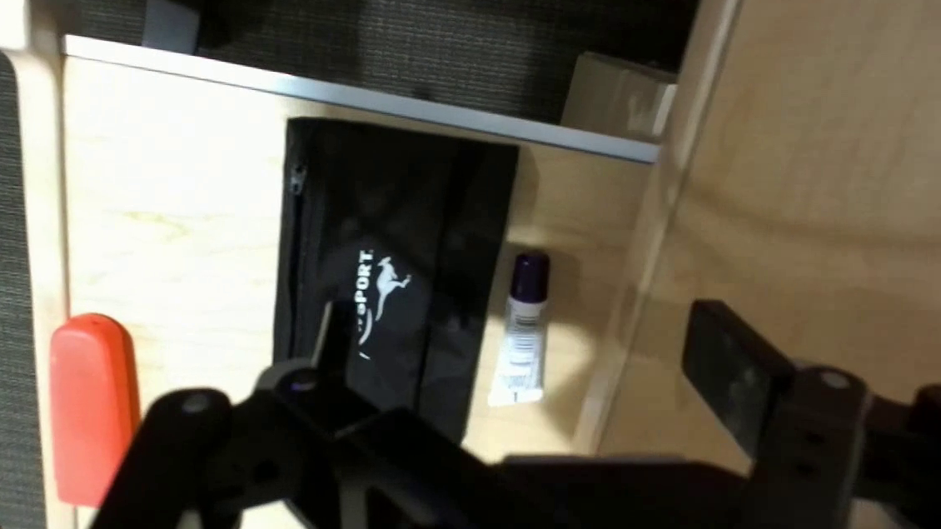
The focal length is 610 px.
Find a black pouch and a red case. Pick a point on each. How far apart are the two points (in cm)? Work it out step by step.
Black pouch: pixel (390, 230), depth ≈ 27.6 cm
Red case: pixel (91, 413), depth ≈ 32.7 cm
Offset across the image ≈ 18.8 cm
Depth offset = 32.7 - 27.6 = 5.1 cm
Total distance = sqrt(offset across the image^2 + depth offset^2) = sqrt(18.8^2 + 5.1^2) = 19.5 cm
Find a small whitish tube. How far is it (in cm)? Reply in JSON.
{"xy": [520, 337], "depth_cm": 29.2}
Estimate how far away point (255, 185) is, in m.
0.292
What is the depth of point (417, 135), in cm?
26.3
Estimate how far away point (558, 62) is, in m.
0.925
